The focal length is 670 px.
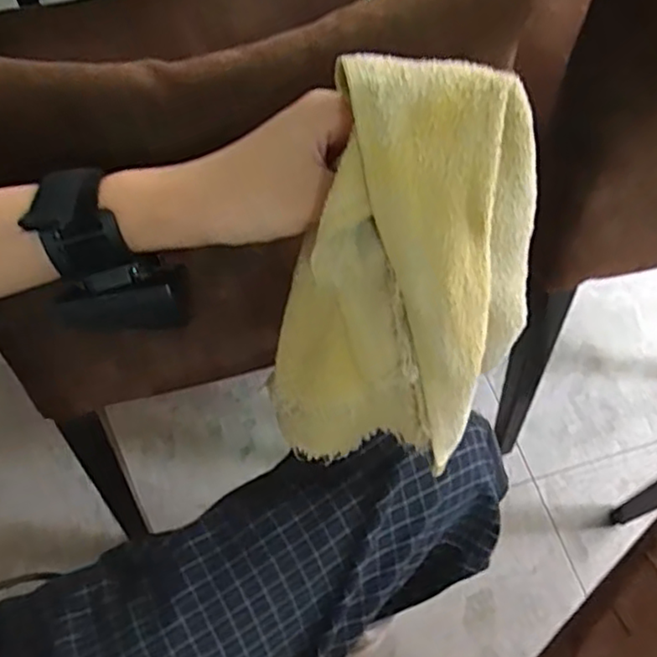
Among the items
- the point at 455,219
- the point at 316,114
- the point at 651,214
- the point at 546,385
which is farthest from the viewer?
the point at 546,385

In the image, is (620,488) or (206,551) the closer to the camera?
(206,551)

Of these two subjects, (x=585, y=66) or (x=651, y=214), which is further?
(x=651, y=214)

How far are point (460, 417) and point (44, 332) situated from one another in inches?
13.49

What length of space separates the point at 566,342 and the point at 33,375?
2.737 ft

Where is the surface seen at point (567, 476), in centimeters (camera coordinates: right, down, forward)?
(35.4, 21.9, 98.7)

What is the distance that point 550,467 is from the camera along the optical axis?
995 millimetres

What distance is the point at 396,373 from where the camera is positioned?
341 mm

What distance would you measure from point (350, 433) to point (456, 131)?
0.669ft

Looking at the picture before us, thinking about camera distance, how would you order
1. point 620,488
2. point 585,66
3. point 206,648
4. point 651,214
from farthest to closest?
point 620,488 > point 651,214 > point 585,66 > point 206,648

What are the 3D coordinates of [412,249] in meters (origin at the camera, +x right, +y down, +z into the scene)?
(0.035, -0.033, 0.281)

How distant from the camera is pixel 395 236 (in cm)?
28.0

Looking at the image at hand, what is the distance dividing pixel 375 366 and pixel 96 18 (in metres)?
0.658

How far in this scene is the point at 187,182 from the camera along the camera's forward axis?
322 mm

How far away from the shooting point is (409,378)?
0.338m

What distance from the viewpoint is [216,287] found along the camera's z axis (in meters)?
0.551

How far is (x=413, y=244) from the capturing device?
0.280 meters

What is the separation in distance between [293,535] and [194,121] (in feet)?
0.868

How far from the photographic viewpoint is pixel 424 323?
31.0 cm

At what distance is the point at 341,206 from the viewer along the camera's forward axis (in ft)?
0.912

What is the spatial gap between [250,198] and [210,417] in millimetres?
740

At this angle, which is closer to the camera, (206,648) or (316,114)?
(316,114)

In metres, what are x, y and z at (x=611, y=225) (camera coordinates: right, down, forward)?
(0.278, -0.101, 0.657)
